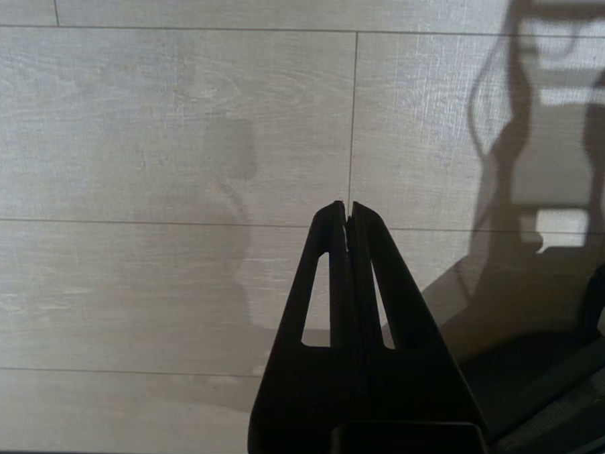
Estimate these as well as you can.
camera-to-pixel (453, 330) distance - 510 millimeters
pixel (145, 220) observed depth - 481 millimeters
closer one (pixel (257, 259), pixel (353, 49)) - Pixel (353, 49)
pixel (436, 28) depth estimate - 410 millimeters
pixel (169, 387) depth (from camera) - 547 millimeters
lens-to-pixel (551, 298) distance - 493 millimeters
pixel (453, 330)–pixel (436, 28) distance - 330 millimeters
